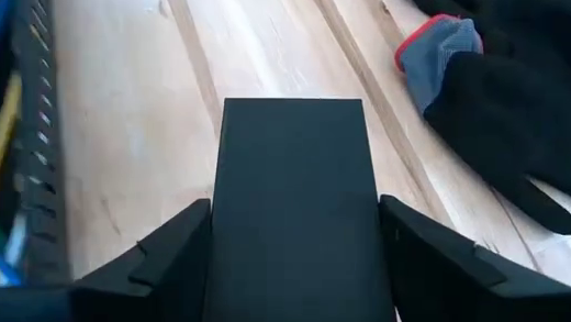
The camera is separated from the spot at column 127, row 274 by 6.1 cm.
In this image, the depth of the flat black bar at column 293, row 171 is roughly 11.2 cm.
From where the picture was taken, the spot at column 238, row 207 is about 10.4 cm away.
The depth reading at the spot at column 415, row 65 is 27.3 cm.
